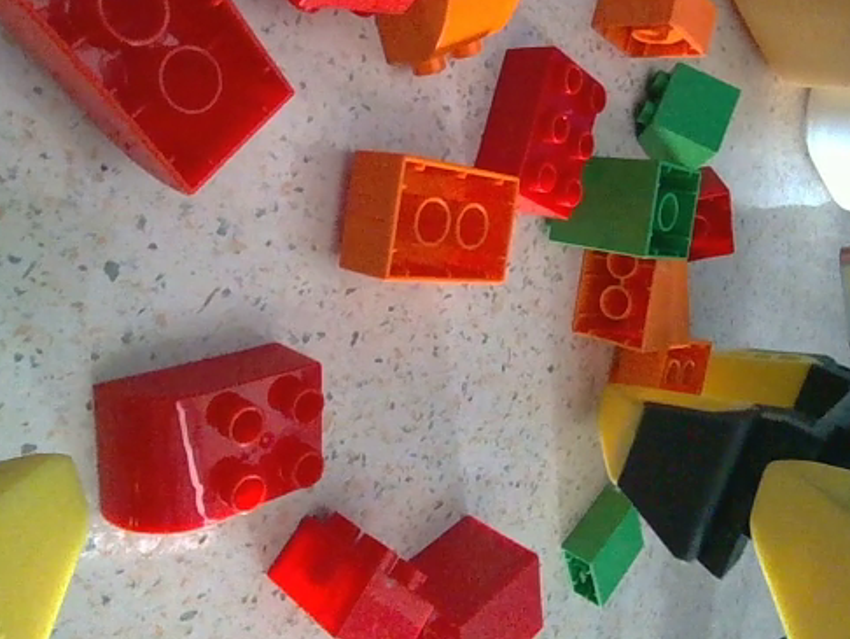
- If this image were projected onto a thin translucent screen, which side of the orange brick located at x=658, y=14 would the red lego located at x=118, y=6 seem to be on, left or right, to someone standing beside the projector?
[A] right
[B] left
- B
- Would the red lego located at x=118, y=6 get closer to the centre if the camera's view shifted right?
[A] yes
[B] no
- B
- Would the orange brick located at x=658, y=14 need a longer hook than the red lego located at x=118, y=6 to pull it in to the camera?
[A] yes
[B] no
- A
